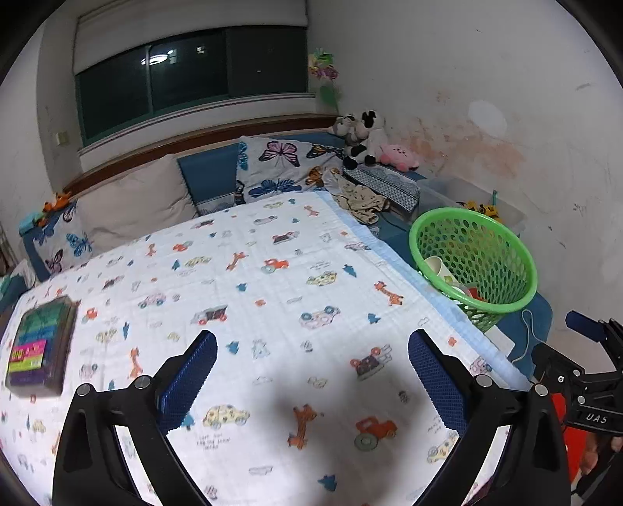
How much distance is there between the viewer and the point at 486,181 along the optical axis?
2.639 feet

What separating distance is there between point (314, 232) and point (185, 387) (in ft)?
1.363

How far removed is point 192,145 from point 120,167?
19.59 inches

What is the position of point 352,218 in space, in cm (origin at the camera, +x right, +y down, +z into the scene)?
(9.0, -10.0, 51.0)

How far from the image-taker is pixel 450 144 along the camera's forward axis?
90.5cm

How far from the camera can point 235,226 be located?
49.6cm

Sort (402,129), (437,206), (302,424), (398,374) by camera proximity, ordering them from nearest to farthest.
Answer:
(302,424) < (398,374) < (437,206) < (402,129)

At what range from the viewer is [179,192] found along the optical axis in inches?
39.34

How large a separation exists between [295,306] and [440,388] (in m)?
0.259

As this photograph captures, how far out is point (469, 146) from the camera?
2.667 feet

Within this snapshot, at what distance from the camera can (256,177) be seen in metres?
1.122

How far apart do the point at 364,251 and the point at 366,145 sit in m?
1.078

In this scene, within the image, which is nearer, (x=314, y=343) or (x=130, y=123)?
(x=314, y=343)

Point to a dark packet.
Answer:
(39, 346)

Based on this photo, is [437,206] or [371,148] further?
[371,148]

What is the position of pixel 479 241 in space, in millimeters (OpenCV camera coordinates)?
(384, -54, 448)

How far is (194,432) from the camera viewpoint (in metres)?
0.182

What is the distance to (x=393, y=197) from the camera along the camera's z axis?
43.01 inches
